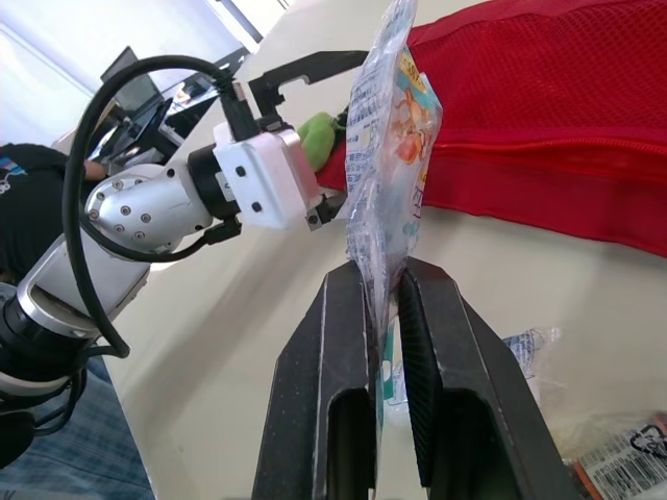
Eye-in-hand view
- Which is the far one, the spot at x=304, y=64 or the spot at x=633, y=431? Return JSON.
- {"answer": "spot at x=304, y=64"}
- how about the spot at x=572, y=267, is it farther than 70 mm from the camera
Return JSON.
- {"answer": true}
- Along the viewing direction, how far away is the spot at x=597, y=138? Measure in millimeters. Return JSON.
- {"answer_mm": 176}
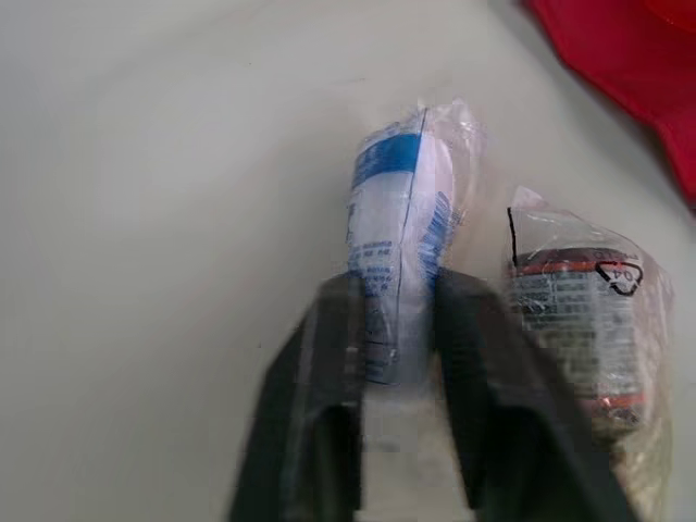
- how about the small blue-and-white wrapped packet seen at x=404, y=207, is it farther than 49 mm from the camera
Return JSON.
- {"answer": true}
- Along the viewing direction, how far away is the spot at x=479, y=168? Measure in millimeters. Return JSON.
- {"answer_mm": 114}
